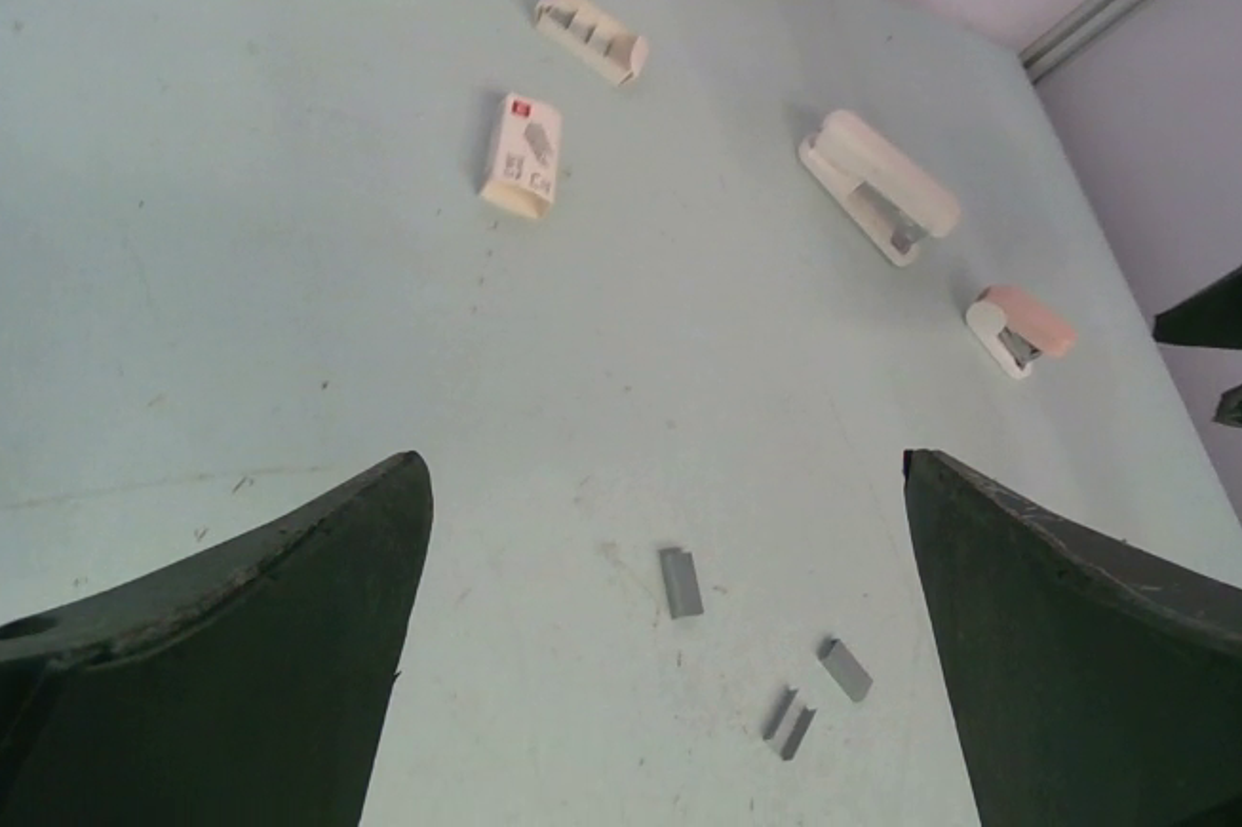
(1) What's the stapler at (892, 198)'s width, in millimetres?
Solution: Around 49 mm across.
